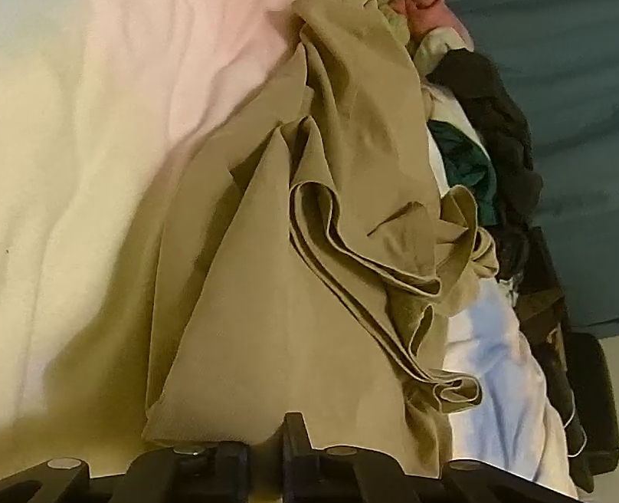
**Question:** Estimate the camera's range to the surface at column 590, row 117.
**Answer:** The surface at column 590, row 117 sits about 153 cm away.

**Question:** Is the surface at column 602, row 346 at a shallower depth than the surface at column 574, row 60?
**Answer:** no

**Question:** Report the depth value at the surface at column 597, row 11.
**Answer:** Maybe 133 cm.

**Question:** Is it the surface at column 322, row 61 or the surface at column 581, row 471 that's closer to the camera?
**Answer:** The surface at column 322, row 61, it seems.

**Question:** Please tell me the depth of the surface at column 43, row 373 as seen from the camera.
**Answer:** 16 cm or so.

